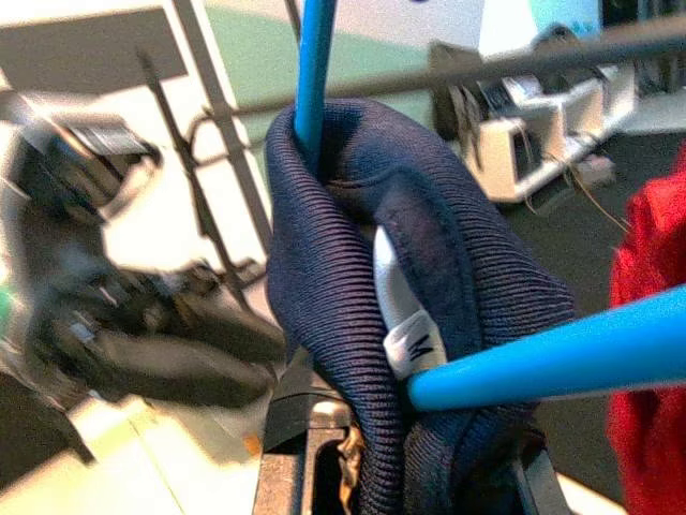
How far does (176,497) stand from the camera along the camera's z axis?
102.6 cm

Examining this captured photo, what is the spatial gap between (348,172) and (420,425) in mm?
48

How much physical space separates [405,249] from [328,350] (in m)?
0.021

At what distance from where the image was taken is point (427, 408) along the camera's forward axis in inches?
2.43

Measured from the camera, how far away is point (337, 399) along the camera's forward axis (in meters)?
0.067

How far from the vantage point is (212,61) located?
3.757 ft

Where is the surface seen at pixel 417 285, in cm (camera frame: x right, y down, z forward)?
(1.1, 0.5, 6.8)

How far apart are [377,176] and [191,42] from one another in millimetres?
1218

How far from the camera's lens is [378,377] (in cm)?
6.5

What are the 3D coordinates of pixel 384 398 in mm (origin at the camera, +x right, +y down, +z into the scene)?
(6, 22, 64)

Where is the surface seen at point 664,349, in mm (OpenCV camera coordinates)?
(34, 10, 46)

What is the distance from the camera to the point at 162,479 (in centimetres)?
108.2

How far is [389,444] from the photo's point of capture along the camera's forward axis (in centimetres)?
6.3

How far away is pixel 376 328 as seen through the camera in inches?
2.70

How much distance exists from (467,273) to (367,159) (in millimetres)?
31

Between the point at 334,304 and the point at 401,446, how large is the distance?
24mm

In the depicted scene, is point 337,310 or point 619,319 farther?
point 337,310

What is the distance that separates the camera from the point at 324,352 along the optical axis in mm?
71

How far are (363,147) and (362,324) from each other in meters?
0.036
